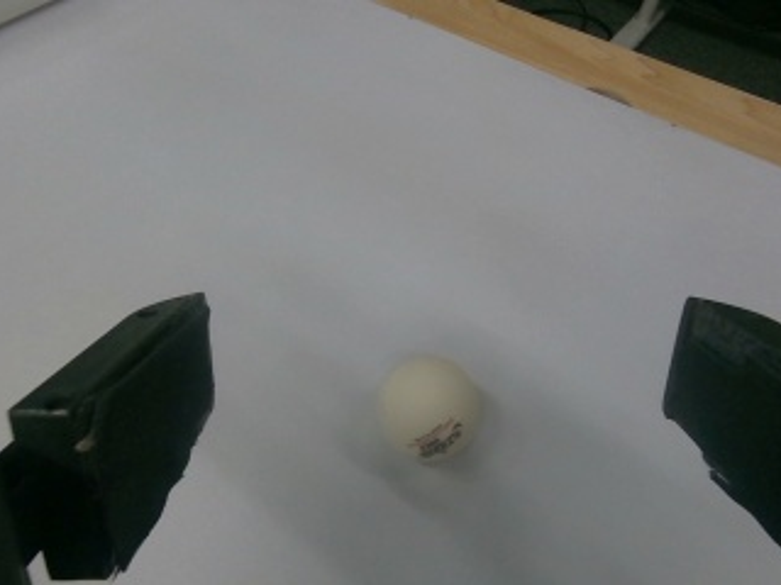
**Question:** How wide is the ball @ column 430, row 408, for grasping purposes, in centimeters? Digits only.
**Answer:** 3.8

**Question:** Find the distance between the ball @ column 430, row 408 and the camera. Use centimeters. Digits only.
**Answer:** 18.9

